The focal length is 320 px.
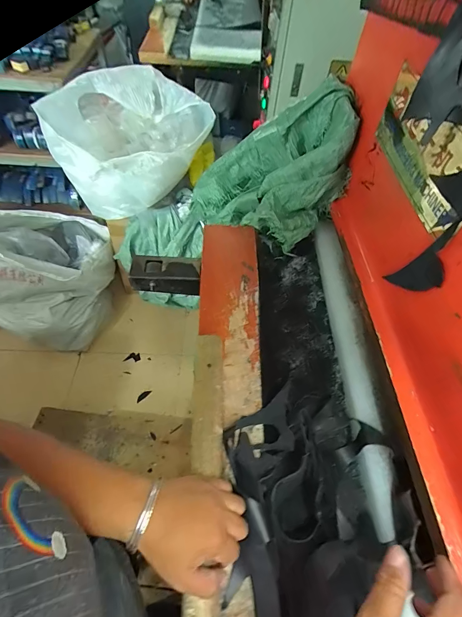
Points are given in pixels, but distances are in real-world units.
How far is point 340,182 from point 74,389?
4.711 feet

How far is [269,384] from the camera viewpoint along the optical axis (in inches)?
19.94

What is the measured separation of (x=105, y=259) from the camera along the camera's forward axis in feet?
4.59

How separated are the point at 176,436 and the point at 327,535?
39.06 inches

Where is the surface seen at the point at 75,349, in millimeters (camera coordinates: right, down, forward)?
(-728, 193, 1516)

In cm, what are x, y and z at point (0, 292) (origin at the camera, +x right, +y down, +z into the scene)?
(-91.9, -6.5, 129.2)

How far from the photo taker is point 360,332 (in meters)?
0.55

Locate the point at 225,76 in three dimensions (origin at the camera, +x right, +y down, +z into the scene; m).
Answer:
(-0.018, -0.786, 1.099)

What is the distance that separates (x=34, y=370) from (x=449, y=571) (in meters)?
1.65

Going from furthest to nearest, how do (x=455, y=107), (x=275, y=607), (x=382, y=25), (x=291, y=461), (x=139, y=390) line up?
1. (x=139, y=390)
2. (x=382, y=25)
3. (x=291, y=461)
4. (x=275, y=607)
5. (x=455, y=107)

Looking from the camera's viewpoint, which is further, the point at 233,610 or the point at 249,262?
the point at 249,262

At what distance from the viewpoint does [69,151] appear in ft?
3.06

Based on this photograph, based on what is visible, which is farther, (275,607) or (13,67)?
(13,67)

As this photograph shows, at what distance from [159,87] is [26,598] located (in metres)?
1.14

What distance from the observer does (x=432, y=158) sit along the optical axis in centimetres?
39.5

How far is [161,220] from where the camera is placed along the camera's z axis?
1.32m

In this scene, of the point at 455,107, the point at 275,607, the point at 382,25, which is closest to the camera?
the point at 455,107

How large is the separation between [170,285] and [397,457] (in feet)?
1.60

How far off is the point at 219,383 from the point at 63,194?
130.5cm

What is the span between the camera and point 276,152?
728 millimetres

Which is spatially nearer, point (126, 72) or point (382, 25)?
point (382, 25)

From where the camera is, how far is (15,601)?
17.1 cm

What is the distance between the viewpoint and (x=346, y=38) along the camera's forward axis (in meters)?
1.02
